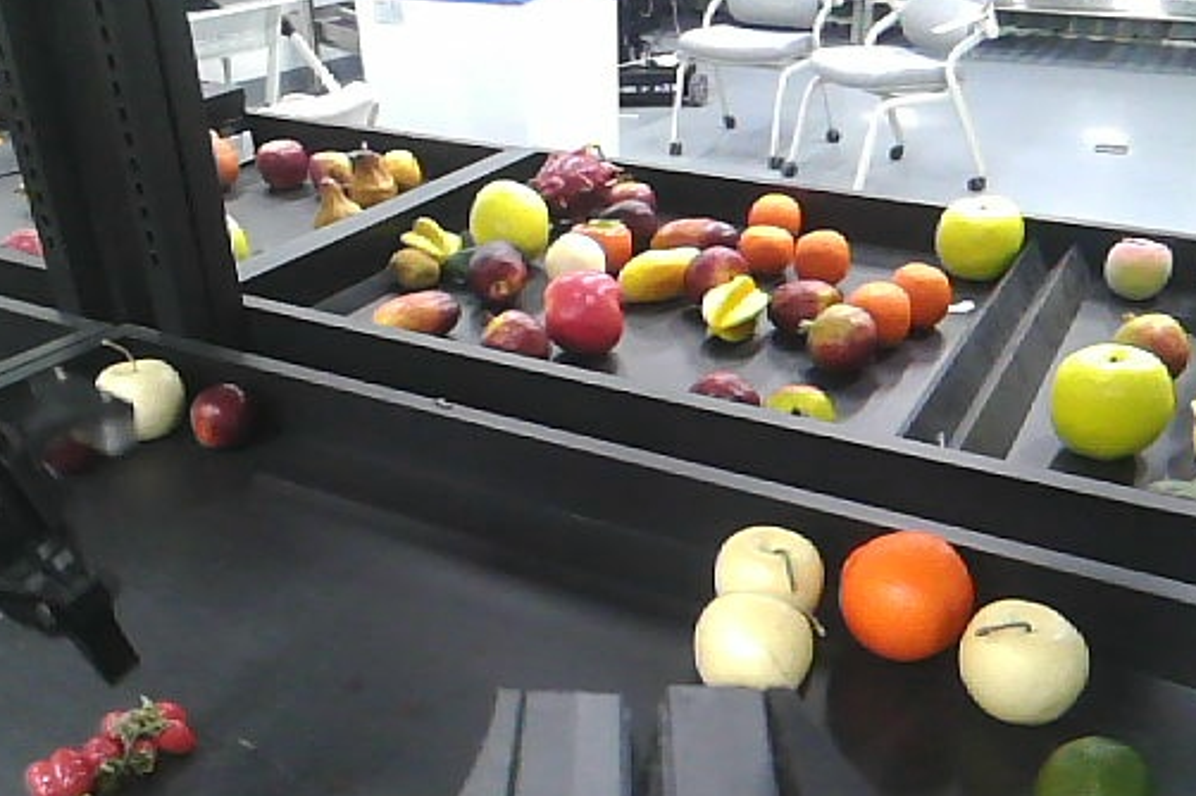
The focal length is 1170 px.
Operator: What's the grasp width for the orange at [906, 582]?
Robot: Width-wise, the orange at [906, 582] comes in at 9.2 cm.
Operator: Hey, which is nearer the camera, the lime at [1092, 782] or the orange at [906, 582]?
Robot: Of the lime at [1092, 782] and the orange at [906, 582], nearest the camera position is the lime.
